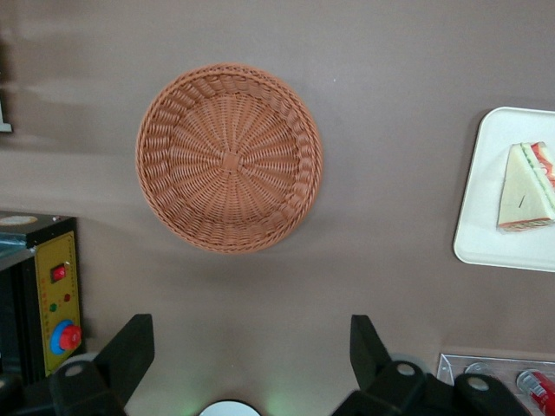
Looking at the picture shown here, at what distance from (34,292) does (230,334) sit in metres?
0.332

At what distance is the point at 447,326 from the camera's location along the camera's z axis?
0.625 m

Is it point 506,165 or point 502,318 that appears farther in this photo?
point 502,318

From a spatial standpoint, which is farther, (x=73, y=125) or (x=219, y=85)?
(x=73, y=125)

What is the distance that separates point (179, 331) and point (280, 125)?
1.424ft

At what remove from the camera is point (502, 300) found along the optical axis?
61.0cm

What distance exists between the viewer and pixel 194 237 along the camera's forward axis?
1.818ft

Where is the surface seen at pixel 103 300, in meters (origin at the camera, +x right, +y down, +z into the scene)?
(-0.338, 0.168, 0.641)

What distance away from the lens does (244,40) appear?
531mm

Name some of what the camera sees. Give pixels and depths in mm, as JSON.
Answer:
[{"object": "sandwich", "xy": [527, 188], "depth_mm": 506}, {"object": "yellow button panel", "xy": [52, 295], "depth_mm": 550}, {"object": "basket", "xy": [229, 158], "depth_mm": 560}]

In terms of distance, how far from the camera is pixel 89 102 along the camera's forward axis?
56.2cm

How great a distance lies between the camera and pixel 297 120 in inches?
20.49

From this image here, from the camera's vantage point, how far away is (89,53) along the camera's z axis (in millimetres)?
545

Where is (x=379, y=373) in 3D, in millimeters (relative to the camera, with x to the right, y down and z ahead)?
(33, 53, 110)

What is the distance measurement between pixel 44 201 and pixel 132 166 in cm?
17.8

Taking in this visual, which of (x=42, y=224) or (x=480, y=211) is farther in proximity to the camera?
(x=480, y=211)

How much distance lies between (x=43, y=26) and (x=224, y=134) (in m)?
0.336

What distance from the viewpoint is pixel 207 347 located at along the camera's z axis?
0.655 m
